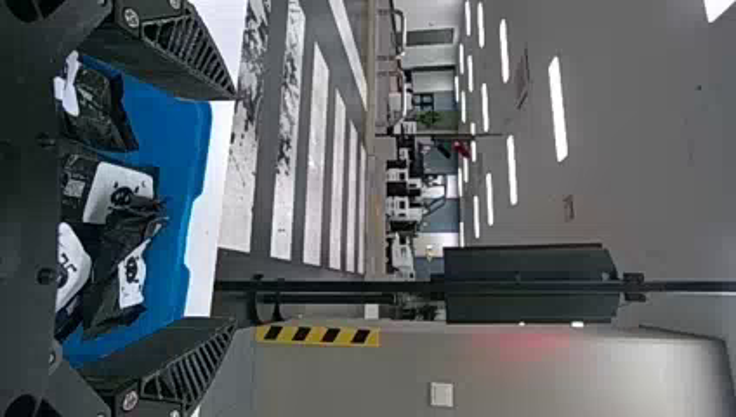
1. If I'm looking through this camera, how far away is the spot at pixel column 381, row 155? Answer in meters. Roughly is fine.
7.97 meters
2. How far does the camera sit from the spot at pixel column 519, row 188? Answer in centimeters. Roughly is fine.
622 centimeters
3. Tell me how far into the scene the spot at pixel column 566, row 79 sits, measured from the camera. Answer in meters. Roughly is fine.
4.25 meters
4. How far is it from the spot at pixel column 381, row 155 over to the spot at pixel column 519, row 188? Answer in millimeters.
2966 millimeters
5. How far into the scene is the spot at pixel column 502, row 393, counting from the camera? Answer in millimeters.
2147 millimeters
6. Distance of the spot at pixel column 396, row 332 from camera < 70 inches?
No
